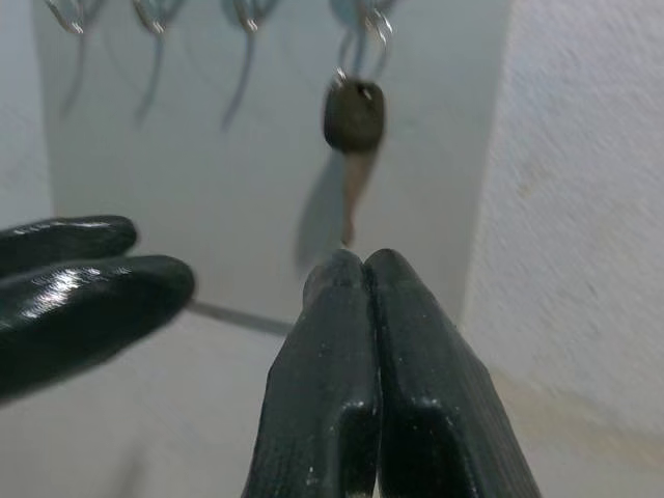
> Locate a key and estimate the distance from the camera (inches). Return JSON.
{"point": [355, 114], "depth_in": 6.9}
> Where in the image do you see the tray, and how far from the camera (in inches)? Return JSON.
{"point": null, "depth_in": null}
